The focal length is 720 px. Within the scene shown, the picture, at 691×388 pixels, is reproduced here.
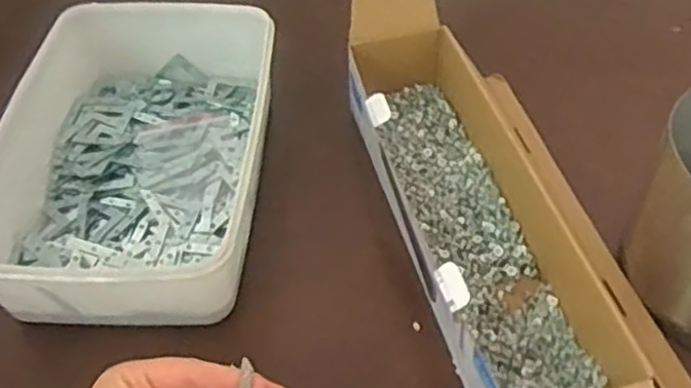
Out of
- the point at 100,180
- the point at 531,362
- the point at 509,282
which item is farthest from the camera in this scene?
the point at 100,180

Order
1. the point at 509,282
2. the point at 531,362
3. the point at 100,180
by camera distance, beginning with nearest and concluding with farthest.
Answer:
1. the point at 531,362
2. the point at 509,282
3. the point at 100,180

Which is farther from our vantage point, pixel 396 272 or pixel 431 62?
pixel 431 62

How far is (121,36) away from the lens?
24.40 inches

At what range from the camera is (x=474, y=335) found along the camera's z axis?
18.42 inches

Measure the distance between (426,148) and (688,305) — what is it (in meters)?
0.23

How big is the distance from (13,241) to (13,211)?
2.1 centimetres

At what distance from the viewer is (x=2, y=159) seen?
515mm

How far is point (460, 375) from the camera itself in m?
0.46

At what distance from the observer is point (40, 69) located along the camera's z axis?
0.57m

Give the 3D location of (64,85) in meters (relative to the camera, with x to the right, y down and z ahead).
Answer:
(-0.228, -0.088, 0.602)

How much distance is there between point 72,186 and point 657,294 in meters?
0.43

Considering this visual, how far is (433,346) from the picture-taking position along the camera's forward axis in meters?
0.48

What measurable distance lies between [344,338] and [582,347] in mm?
157

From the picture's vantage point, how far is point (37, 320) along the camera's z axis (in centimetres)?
49.5

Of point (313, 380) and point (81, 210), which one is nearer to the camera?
point (313, 380)

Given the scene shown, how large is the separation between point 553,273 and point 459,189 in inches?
3.87

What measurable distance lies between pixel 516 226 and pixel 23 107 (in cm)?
37.5

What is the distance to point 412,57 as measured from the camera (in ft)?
1.98

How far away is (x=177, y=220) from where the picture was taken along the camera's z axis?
1.729 ft

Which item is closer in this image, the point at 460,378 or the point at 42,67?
the point at 460,378

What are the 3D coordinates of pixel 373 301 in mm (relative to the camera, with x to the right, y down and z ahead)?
(20, 76, 512)

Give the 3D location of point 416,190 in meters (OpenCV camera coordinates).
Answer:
(0.054, -0.003, 0.544)
